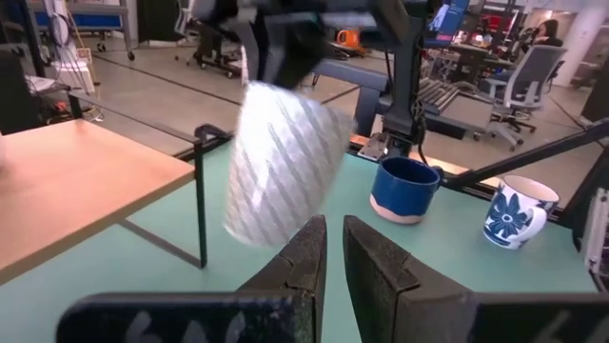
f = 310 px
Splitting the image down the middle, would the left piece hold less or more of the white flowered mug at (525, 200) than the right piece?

Less

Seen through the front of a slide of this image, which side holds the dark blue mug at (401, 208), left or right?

Right

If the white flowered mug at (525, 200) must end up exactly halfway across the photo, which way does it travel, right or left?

Left

